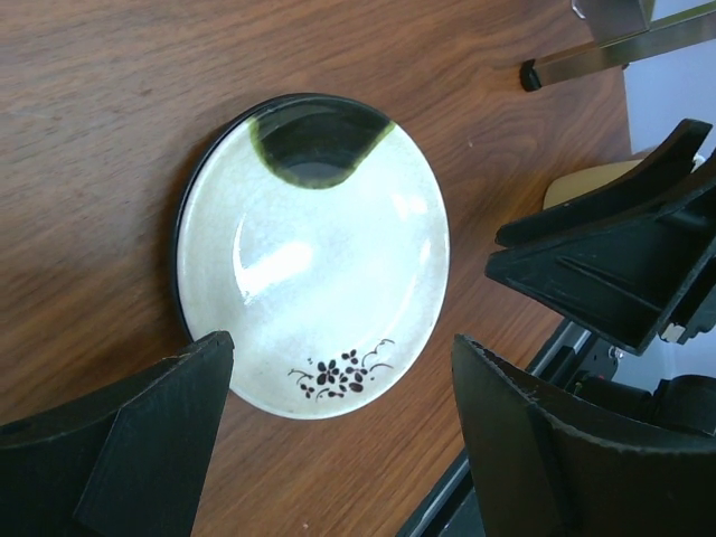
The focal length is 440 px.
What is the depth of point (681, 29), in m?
0.262
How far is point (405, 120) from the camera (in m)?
0.258
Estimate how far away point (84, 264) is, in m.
0.161
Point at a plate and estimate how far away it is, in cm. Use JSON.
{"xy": [311, 243], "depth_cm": 21.5}
